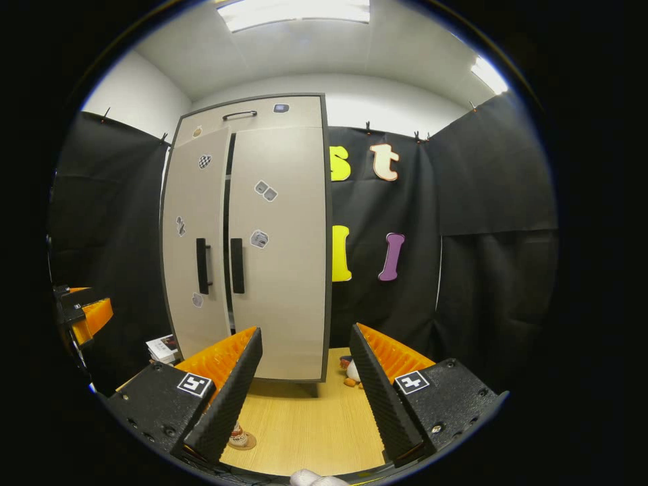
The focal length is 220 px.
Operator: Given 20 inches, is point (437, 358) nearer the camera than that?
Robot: No
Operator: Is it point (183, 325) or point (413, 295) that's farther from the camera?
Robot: Point (413, 295)
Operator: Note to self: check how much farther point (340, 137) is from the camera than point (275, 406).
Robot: 24.6 inches
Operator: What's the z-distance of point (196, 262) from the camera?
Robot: 18.1 inches
